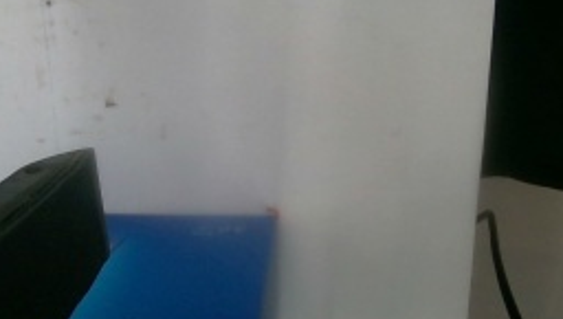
> Taking 68 centimetres as the threshold, is the spot at pixel (328, 9) beyond it from the camera?
no
> Let me know the depth of the spot at pixel (559, 289). [centimetres] Reply in plain English.
In camera coordinates, the spot at pixel (559, 289) has a depth of 103.1 centimetres.
> Let me know the depth of the spot at pixel (130, 267). [centimetres] Reply in plain English.
From the look of it, the spot at pixel (130, 267) is 26.4 centimetres from the camera.
> closest to cam between the spot at pixel (535, 146) and the spot at pixel (179, 75)? Reply in plain English.
Comparing the spot at pixel (535, 146) with the spot at pixel (179, 75), the nearer to the camera is the spot at pixel (179, 75).
